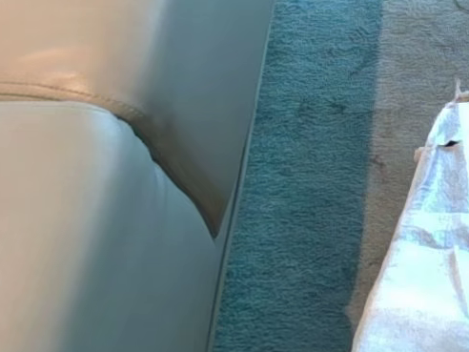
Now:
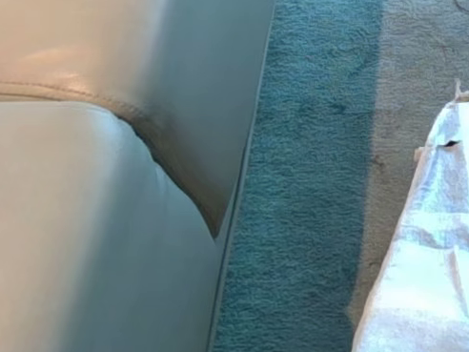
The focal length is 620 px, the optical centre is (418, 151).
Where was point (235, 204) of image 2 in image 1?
[235, 204]
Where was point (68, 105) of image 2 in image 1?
[67, 105]
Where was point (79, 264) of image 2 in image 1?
[78, 265]
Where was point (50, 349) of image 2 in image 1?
[49, 350]
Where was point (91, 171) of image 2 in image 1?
[89, 171]
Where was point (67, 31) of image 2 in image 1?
[66, 30]
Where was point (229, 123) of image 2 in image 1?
[228, 123]
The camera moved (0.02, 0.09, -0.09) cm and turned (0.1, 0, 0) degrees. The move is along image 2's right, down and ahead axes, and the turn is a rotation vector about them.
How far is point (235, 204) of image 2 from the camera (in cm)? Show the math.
In image 1: (235, 204)
Lens distortion: small
With the camera's turn undone = (235, 204) rotated by (-0.1, 0, 0) degrees = (235, 205)
Parallax in y = 205 - 204 = 1 px, too small to triangulate
Depth ≈ 64.1 cm
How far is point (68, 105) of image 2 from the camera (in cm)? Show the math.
In image 1: (67, 105)
Lens distortion: small
With the camera's turn undone = (67, 105) rotated by (-0.1, 0, 0) degrees = (67, 106)
Parallax in x = 67 - 68 = -1 px, too small to triangulate
Depth ≈ 40.4 cm
